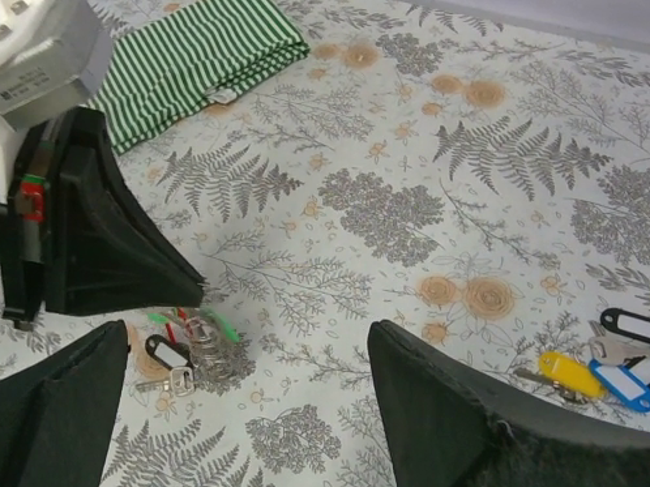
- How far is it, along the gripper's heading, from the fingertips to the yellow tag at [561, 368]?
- Roughly 10.7 centimetres.
